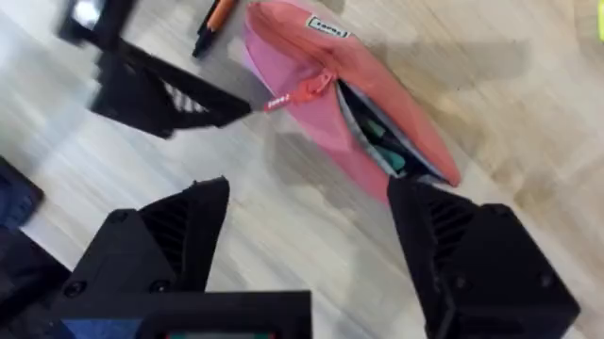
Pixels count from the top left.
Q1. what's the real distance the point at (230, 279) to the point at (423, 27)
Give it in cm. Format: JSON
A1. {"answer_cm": 35.1}

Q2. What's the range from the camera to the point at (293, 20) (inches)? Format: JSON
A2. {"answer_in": 11.0}

